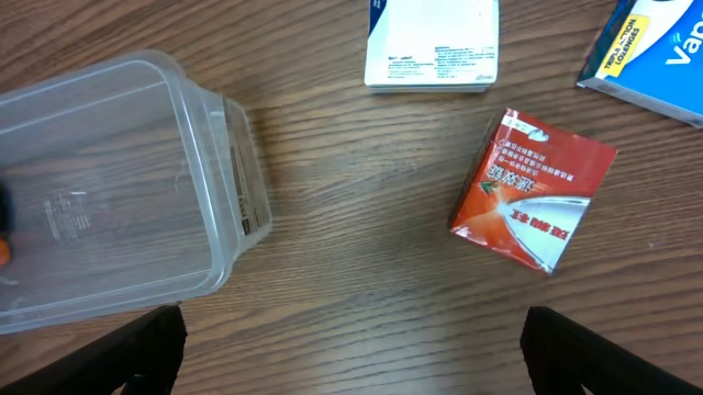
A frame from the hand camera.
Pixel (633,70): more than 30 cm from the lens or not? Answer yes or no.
no

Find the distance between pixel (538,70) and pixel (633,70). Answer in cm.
The distance from pixel (538,70) to pixel (633,70) is 5.2 cm.

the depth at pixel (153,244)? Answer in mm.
From where the picture was taken, pixel (153,244) is about 308 mm away.

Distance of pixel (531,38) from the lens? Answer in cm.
Along the camera's viewing axis, pixel (531,38) is 23.9 cm out.

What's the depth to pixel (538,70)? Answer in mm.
Seen from the camera, pixel (538,70) lies at a depth of 241 mm.

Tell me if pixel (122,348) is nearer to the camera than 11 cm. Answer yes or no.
yes

